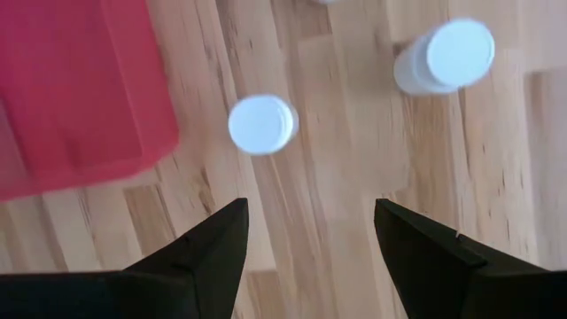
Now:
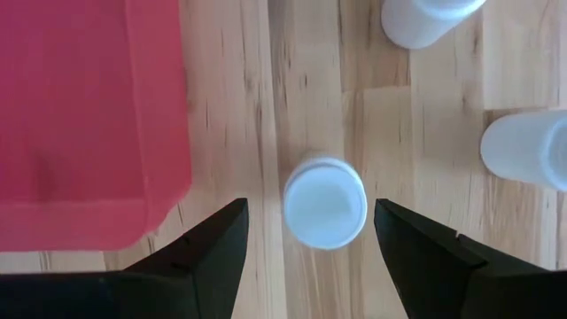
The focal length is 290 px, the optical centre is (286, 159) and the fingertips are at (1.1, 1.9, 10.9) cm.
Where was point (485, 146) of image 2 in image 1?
[396, 73]
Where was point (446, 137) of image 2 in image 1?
[366, 70]
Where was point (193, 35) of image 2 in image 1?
[161, 23]
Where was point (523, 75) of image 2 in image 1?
[419, 9]
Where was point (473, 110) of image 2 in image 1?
[384, 43]
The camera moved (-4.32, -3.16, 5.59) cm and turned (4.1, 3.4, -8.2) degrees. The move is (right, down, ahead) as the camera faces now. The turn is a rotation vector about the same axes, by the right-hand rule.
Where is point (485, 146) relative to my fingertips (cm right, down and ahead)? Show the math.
Match in image 1: (396, 73)
Lens distortion: small
Without the rotation = (396, 73) rotated by (-4.1, -3.4, 8.2) degrees = (384, 111)
Shift in x = 384 − 485 = -101 px
Pixels from centre = 384 − 286 = 98 px
Depth = (focal length × move right − pixels from centre × move ahead) / shift = (290 × (-4.32) − 98 × 5.59) / (-101) = (-1252.8 − 547.82) / (-101) = -1800.62 / (-101) = 17.8 cm
Right of the camera = (x − centre x) × depth / focal length = (485 − 286) × 17.8 / 290 = 12.2 cm
Down from the camera = (y − centre y) × depth / focal length = (146 − 159) × 17.8 / 290 = -0.8 cm
From the fingertips = (right, down, depth) − fingertips = (12.2, -0.8, 17.8) − (1.1, 1.9, 10.9) = (11.1, -2.7, 6.9) cm
Would closing now pinch that exact spot? no
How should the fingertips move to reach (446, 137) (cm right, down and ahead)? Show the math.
Match in image 1: (366, 70)
Lens distortion: small
Without the rotation = (366, 70) rotated by (-4.1, -3.4, 8.2) degrees = (357, 104)
Shift in x = 357 − 446 = -89 px
Pixels from centre = 357 − 286 = 71 px
Depth = (focal length × move right − pixels from centre × move ahead) / shift = (290 × (-4.32) − 71 × 5.59) / (-89) = (-1252.8 − 396.89) / (-89) = -1649.69 / (-89) = 18.5 cm
Right of the camera = (x − centre x) × depth / focal length = (446 − 286) × 18.5 / 290 = 10.2 cm
Down from the camera = (y − centre y) × depth / focal length = (137 − 159) × 18.5 / 290 = -1.4 cm
From the fingertips = (right, down, depth) − fingertips = (10.2, -1.4, 18.5) − (1.1, 1.9, 10.9) = (9.1, -3.3, 7.6) cm
Would closing now pinch that exact spot? no
